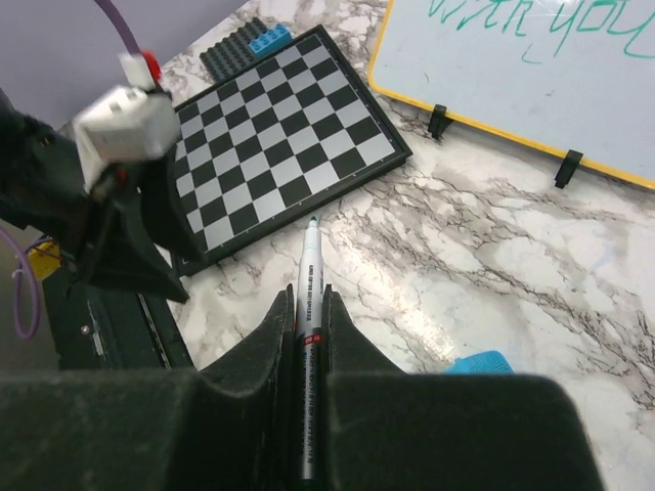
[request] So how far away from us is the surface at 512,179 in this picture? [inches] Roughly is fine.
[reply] About 17 in.
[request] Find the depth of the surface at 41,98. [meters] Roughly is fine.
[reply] About 0.73 m.
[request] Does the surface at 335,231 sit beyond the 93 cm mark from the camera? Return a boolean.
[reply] False
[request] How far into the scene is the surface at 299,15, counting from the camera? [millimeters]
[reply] About 692 mm.
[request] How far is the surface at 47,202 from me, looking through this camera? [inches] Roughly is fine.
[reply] About 11 in.
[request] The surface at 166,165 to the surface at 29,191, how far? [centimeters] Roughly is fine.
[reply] About 9 cm.
